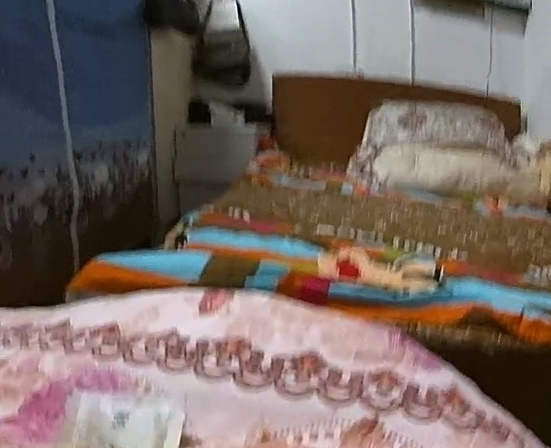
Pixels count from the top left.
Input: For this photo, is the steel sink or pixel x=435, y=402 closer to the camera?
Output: Not in view
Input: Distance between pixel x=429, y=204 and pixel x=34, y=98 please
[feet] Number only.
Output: 4.5
